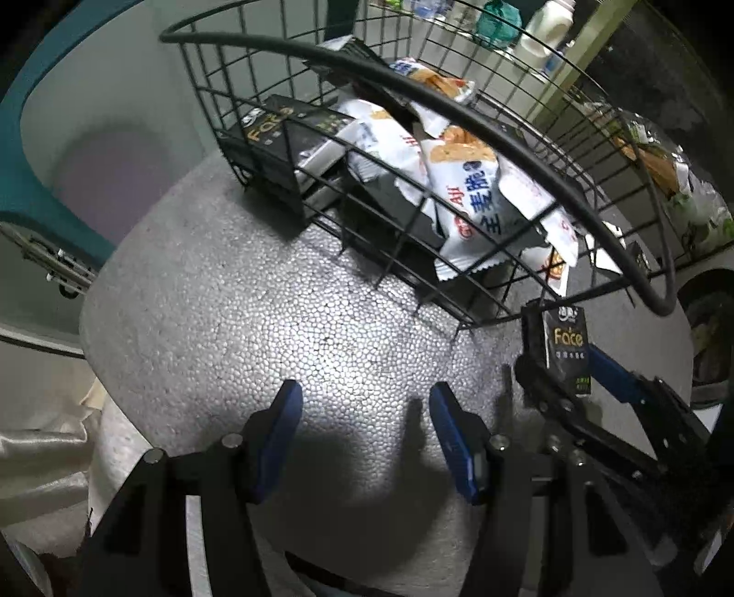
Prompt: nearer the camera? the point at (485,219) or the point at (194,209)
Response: the point at (485,219)

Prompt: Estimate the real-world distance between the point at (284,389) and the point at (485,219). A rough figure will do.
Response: 4 inches

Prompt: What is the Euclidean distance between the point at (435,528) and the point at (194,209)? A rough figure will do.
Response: 10 inches

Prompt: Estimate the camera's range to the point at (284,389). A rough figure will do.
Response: 4 inches

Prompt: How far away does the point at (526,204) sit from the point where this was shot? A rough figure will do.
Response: 4 inches

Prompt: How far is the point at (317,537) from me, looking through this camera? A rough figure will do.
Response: 5 inches

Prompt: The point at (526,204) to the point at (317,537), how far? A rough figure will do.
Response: 8 inches

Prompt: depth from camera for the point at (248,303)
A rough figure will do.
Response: 6 inches

